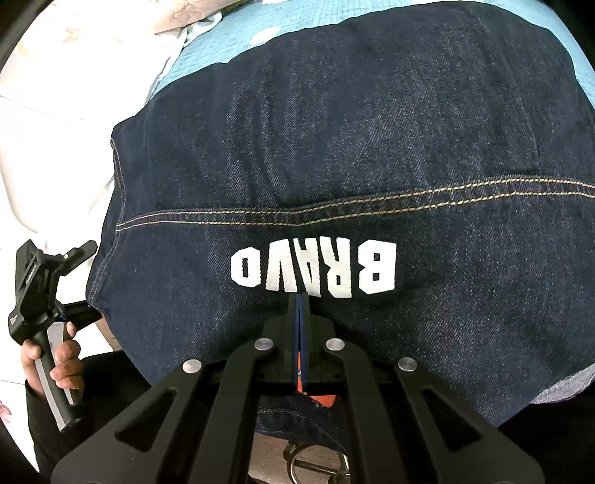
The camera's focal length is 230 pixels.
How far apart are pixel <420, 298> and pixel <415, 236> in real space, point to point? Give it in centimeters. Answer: 2.7
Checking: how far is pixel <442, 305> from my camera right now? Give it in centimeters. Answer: 8.2
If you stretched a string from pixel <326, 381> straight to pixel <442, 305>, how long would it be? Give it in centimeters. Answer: 5.9
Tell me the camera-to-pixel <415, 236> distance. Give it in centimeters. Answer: 9.0
